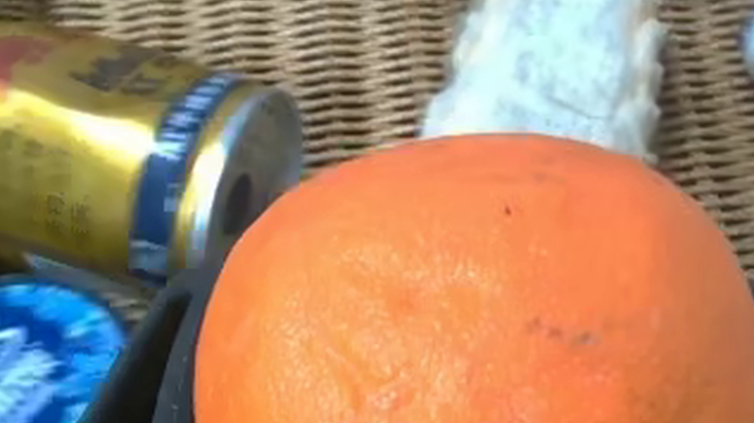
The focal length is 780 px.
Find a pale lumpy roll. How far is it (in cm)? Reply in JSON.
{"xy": [560, 41], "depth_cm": 21.2}
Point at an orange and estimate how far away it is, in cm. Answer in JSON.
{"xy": [486, 374], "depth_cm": 7.1}
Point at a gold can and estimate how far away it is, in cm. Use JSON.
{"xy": [77, 146], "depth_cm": 17.9}
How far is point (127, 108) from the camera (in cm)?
18.3
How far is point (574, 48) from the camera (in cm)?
21.2
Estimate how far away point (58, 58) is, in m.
0.192
